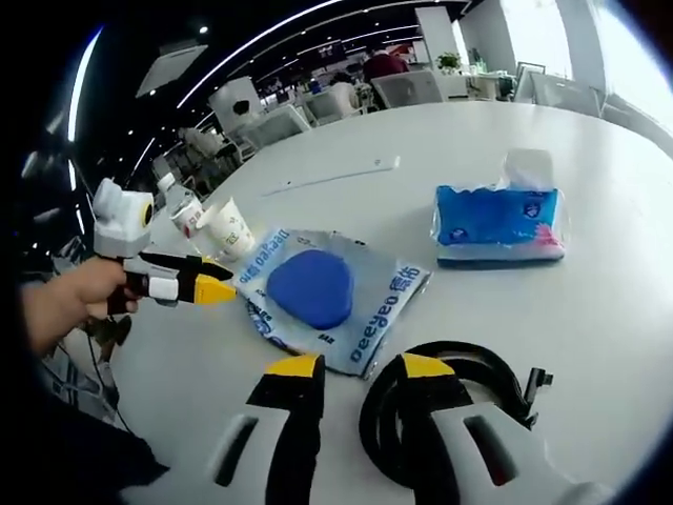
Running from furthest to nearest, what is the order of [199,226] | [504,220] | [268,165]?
[268,165] → [199,226] → [504,220]

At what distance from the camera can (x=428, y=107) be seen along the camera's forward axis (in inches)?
25.97

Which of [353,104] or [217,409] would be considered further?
[353,104]

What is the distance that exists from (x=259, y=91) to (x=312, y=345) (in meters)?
4.654

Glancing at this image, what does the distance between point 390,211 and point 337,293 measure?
140 millimetres

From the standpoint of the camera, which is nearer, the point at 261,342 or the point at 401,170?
the point at 261,342

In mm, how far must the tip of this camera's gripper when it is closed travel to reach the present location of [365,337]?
42

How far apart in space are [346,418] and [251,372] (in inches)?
4.29

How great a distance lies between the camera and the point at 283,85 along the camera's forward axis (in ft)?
9.507

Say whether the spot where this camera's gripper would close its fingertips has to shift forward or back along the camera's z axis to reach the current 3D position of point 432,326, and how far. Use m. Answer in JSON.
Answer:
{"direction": "forward", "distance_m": 0.041}

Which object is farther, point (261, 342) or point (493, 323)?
point (261, 342)

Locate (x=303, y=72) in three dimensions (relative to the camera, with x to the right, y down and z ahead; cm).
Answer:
(-84.3, -307.5, 269.5)

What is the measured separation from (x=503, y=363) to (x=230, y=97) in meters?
5.173

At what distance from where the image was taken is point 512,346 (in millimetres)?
132

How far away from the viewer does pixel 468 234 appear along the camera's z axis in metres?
0.189

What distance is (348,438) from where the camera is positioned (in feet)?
0.408

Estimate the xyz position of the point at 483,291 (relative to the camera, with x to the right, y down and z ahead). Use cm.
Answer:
(11.5, 3.2, 17.2)

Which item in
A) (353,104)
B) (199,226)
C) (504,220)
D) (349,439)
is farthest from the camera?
(353,104)

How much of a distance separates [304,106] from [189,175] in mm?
2921

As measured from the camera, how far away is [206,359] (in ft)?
0.691

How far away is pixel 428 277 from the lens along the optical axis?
0.187 metres

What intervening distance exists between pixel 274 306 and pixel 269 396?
159mm

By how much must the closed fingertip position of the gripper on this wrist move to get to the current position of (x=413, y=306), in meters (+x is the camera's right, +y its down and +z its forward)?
(0.041, -0.011, 0.060)

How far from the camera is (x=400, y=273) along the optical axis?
19.4cm

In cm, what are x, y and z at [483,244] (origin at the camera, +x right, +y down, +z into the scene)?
(11.9, -1.1, 18.0)

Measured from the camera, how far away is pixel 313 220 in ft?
1.082

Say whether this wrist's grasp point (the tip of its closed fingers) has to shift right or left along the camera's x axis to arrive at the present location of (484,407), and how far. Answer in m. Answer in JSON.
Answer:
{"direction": "right", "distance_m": 0.034}
